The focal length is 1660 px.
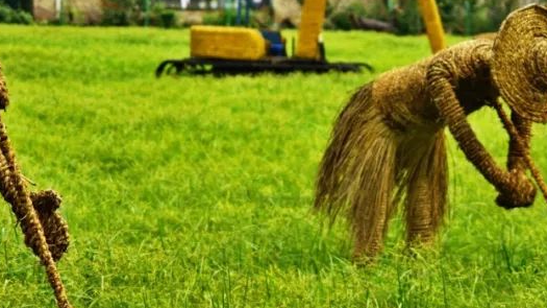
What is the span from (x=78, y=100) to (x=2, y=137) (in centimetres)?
1180

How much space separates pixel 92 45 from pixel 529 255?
18.4 metres

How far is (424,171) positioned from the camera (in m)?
8.53

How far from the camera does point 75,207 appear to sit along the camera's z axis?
10.3m

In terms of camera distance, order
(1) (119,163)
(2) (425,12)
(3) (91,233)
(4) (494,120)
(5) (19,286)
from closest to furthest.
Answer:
1. (5) (19,286)
2. (3) (91,233)
3. (1) (119,163)
4. (4) (494,120)
5. (2) (425,12)

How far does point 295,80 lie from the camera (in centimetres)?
2035

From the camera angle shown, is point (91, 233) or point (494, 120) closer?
point (91, 233)

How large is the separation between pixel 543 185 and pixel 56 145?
6541 millimetres

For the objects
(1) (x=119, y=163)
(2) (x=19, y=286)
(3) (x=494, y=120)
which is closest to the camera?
(2) (x=19, y=286)

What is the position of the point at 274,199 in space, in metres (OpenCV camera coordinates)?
(0.01, 0.30, 10.88)

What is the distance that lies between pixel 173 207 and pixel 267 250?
1721 mm

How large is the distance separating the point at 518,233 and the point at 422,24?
1079 inches

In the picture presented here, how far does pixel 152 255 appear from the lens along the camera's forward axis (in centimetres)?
849

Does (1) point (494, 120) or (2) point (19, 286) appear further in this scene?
(1) point (494, 120)

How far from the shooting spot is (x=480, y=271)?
8.07 m

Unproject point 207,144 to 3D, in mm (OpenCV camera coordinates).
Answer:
(-543, -78, 13762)

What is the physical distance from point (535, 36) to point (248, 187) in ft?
14.1

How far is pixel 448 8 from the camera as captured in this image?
38998mm

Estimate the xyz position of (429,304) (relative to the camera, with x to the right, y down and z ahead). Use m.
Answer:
(0.67, 0.65, 7.19)

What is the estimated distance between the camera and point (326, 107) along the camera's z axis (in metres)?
17.0

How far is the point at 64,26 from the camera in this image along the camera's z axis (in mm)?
34953

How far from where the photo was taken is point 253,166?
41.0 ft
